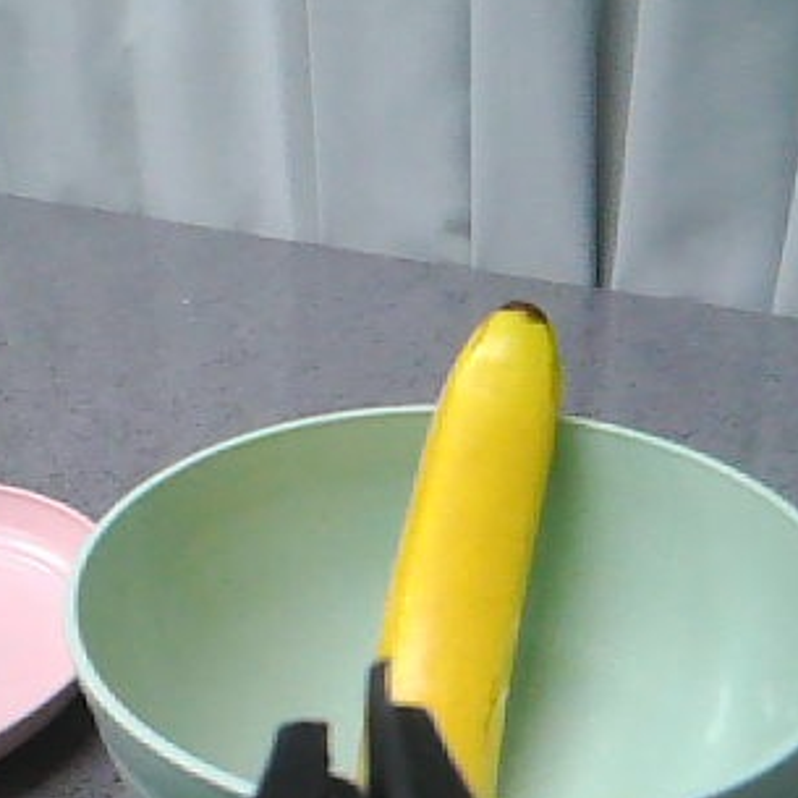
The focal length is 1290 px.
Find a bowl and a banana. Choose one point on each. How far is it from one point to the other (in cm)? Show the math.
Bowl: at (694, 624), depth ≈ 38.4 cm
Banana: at (474, 516), depth ≈ 37.7 cm
Offset in the image plane ≈ 7.3 cm
Depth offset = 38.4 - 37.7 = 0.7 cm
Total distance = sqrt(offset in the image plane^2 + depth offset^2) = sqrt(7.3^2 + 0.7^2) = 7.3 cm
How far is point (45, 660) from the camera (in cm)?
44.9
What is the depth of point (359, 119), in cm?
84.7
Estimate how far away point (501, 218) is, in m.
0.826
